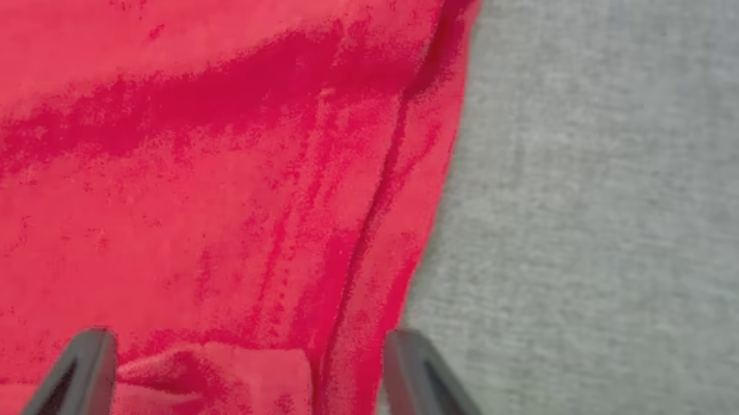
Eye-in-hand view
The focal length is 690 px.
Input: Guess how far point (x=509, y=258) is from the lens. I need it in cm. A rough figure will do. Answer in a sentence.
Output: From the viewpoint of this photo, point (x=509, y=258) is 14 centimetres away.
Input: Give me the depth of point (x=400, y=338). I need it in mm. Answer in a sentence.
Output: From the lens, point (x=400, y=338) is about 100 millimetres away.
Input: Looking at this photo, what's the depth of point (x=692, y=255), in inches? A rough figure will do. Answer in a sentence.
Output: The distance from the camera to point (x=692, y=255) is 6 inches.
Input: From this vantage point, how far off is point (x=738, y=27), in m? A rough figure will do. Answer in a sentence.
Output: Point (x=738, y=27) is at a depth of 0.17 metres.
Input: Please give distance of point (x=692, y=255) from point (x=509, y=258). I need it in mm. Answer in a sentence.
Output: In the real scene, point (x=692, y=255) and point (x=509, y=258) are separated by 34 millimetres, point to point.
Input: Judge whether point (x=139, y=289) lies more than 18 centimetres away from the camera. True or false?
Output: false
